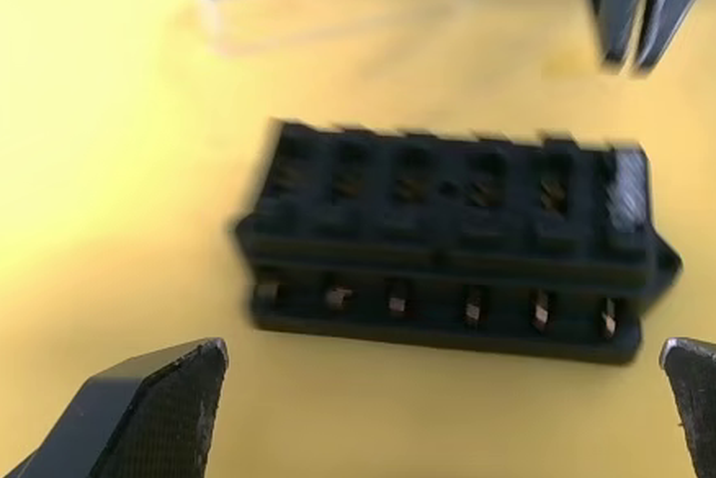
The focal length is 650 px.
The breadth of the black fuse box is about 5 centimeters.
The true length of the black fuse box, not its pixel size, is 11 centimeters.
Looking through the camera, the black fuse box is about 14 centimeters away.
